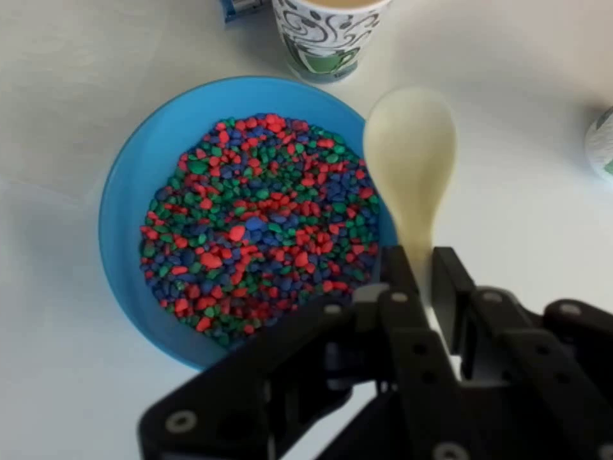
Estimate depth: the spot at x=481, y=259. In cm, please. Round it. Don't use digits. Thirty-four centimetres
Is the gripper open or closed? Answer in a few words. Closed around a spoon
How far is the spoon at x=410, y=146 from me, looking through this camera in cm? Round it. Don't use digits. Eighteen centimetres
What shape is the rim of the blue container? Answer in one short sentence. The rim is round.
Estimate the camera's range to the blue bowl at x=122, y=223. In cm, please. Round it. Don't use digits. Twenty-eight centimetres
Which is the closer of the two, the spot at x=351, y=200 or the spot at x=78, y=46? The spot at x=351, y=200
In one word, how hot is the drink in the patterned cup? Unknown
